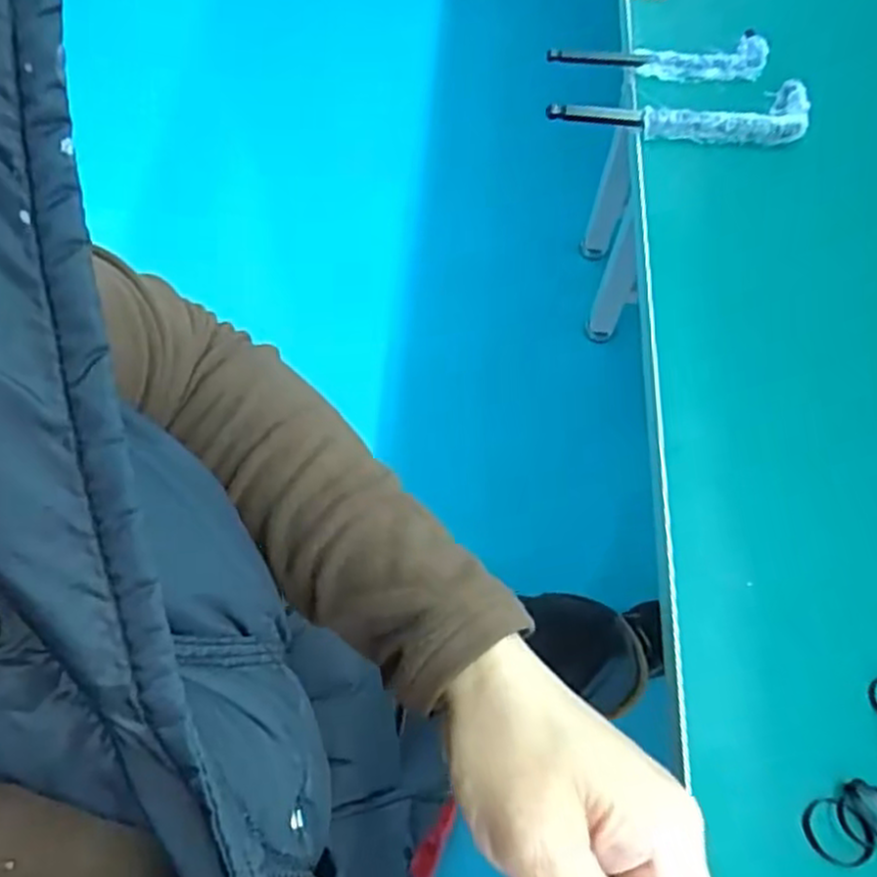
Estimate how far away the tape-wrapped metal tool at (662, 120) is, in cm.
51.2
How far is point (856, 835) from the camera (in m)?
0.309
